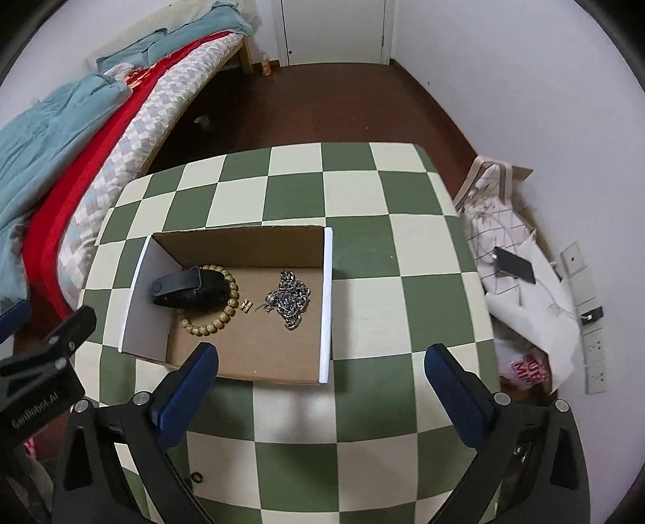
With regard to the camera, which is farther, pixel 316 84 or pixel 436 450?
pixel 316 84

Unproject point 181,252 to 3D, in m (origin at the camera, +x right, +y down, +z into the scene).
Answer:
(-0.142, -0.022, 0.224)

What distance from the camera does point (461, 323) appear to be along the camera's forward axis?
0.223 m

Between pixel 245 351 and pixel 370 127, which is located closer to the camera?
pixel 245 351

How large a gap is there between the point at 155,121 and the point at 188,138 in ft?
2.550

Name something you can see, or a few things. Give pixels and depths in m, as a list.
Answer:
- beads [234,295]: 0.237 m
- box [327,302]: 0.165 m

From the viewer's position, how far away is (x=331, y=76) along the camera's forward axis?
1.369 metres

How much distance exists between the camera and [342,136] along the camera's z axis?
3.342 feet

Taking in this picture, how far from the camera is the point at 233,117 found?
1.155 m

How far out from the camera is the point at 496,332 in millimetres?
530

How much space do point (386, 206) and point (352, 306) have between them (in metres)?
0.132

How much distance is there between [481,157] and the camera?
1.684ft

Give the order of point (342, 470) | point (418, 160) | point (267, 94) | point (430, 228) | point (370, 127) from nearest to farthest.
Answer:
point (342, 470), point (430, 228), point (418, 160), point (370, 127), point (267, 94)

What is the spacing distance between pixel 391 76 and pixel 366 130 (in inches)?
37.41

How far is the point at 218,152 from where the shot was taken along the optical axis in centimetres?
101.3

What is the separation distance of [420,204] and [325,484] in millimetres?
326

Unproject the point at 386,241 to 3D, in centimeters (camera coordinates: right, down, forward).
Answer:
(7.2, -3.6, 26.5)

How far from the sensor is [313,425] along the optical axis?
191 mm
